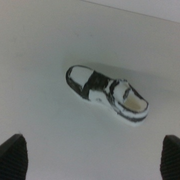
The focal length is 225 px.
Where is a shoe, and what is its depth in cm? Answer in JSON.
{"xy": [107, 93], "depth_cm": 38.2}
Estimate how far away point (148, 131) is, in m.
0.420
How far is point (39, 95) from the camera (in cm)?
43.2
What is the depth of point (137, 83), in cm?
45.7
